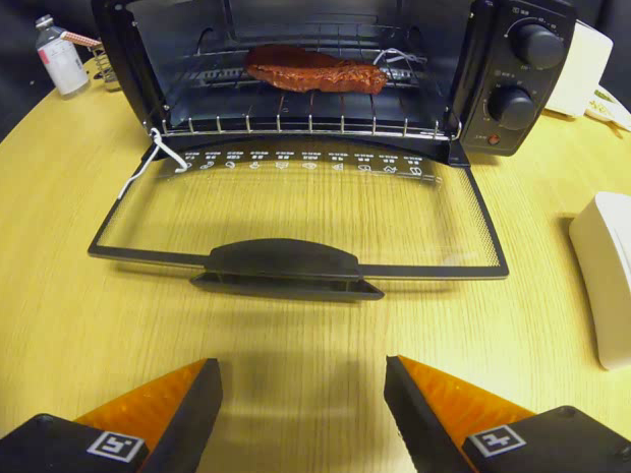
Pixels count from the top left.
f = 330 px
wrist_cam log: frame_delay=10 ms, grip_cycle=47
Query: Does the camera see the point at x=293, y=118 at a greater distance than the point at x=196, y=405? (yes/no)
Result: yes
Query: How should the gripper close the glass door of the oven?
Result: Lift the door gently by its handle and swing it up until it shuts, without pressing hard on the glass.
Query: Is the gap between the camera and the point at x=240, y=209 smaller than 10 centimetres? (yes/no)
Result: no
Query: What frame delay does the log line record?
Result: 10 ms
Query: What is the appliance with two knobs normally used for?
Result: It is normally used for toasting, baking or reheating small amounts of food.
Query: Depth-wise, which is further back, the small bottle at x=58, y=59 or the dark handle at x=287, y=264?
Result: the small bottle
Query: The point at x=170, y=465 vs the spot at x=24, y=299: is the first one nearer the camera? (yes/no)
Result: yes
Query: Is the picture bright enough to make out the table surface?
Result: Yes, the table is well lit and its wood grain can be seen.
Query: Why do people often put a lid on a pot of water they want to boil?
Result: The lid traps heat and steam, so the water boils sooner.
